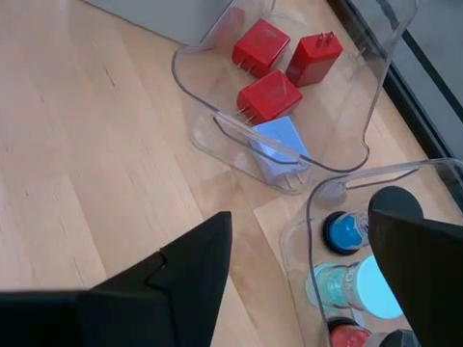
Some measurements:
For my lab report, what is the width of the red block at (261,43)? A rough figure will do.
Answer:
Approx. 5 cm.
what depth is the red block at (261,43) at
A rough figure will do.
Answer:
Approx. 35 cm.
